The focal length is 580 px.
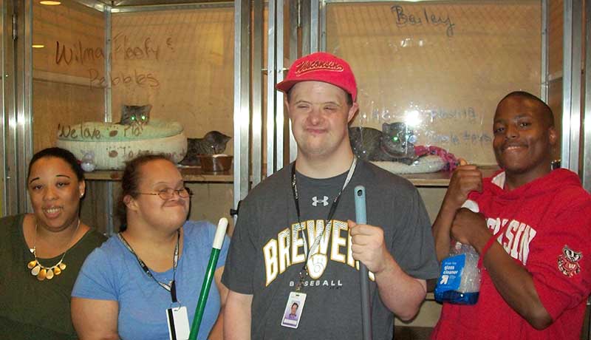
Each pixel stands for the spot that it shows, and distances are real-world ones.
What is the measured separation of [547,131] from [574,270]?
51 centimetres

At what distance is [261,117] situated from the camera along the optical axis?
267 centimetres

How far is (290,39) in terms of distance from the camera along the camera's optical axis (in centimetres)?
263

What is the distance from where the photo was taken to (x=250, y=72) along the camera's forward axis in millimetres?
2641

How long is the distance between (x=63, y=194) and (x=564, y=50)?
85.0 inches

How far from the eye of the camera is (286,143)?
267 cm

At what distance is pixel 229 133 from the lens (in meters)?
2.90

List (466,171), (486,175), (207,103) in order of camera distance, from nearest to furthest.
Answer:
(466,171), (486,175), (207,103)

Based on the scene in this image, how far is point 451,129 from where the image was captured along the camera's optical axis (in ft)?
9.16

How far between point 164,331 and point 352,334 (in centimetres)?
78

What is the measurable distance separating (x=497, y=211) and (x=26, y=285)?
184 centimetres

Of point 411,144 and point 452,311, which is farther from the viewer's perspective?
point 411,144

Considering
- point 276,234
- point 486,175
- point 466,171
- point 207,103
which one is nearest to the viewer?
point 276,234

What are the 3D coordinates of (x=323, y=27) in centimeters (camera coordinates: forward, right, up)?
(274, 13, 67)

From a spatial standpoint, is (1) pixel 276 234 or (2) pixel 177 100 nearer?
(1) pixel 276 234

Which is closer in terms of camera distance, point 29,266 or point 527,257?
point 527,257

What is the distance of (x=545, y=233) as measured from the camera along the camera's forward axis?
5.89 feet

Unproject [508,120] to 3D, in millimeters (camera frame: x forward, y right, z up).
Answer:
(2027, 746, 172)

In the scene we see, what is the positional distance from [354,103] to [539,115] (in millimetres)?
710

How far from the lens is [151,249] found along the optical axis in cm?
215

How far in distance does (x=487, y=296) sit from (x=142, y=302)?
3.87ft

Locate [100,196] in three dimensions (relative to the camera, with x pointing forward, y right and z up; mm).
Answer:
(3240, -1089, -151)

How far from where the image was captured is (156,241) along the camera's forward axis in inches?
85.0
